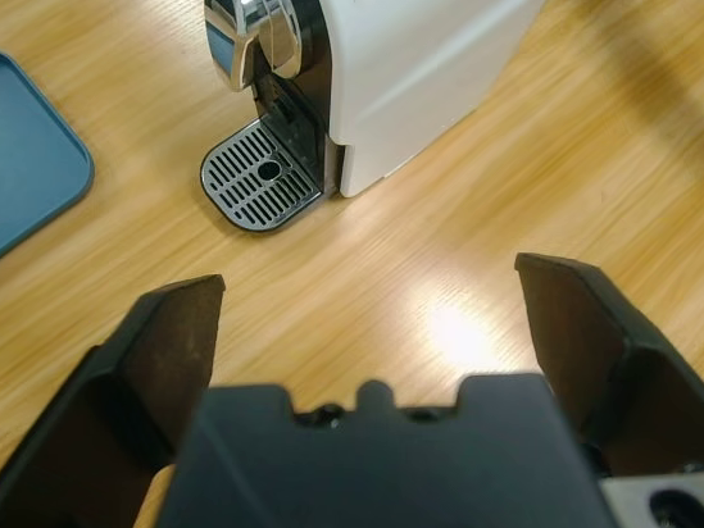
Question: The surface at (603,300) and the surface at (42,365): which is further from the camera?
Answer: The surface at (42,365).

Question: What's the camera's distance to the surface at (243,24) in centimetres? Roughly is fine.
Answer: 18 cm.

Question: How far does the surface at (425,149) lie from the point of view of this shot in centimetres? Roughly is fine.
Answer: 38 cm.

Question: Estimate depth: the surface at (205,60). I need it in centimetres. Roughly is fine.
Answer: 38 cm.

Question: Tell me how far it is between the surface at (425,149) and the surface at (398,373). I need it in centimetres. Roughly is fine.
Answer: 22 cm.

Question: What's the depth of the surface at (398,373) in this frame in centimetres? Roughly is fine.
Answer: 33 cm.

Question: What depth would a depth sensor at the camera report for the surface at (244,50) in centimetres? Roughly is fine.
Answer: 19 cm.

